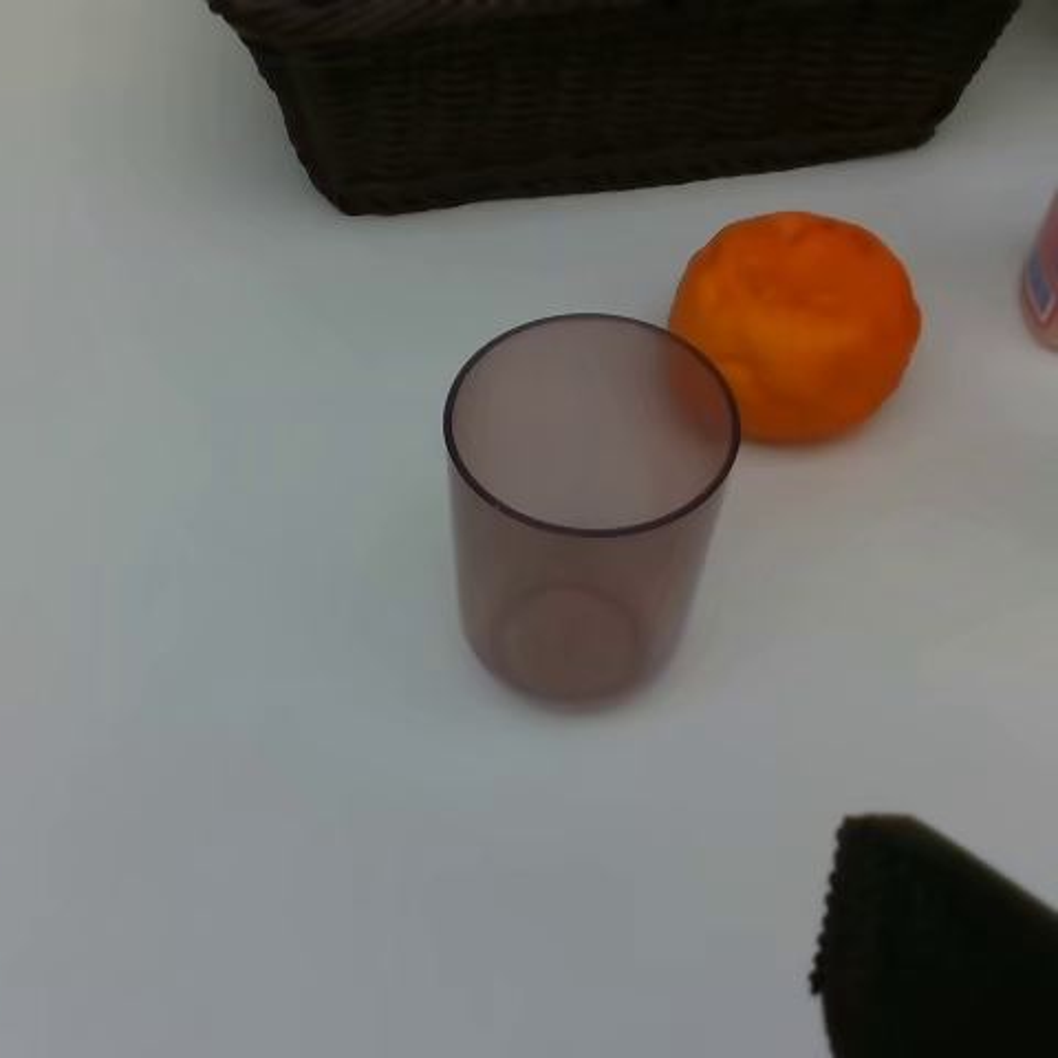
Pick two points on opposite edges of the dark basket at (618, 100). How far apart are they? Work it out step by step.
Real size ≈ 24.7 cm
Opposite edges: (281, 108), (953, 108)
Apparent size = 953 − 281 = 672 px
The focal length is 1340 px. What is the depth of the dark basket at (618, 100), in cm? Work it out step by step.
Depth = focal length × real size / apparent size = 1340 × 24.7 / 672 = 49.3 cm
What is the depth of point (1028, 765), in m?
0.376
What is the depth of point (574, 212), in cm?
51.3
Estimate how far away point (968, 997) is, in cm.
9.4
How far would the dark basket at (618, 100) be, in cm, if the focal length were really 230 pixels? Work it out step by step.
Depth = focal length × real size / apparent size = 230 × 24.7 / 672 = 8.5 cm
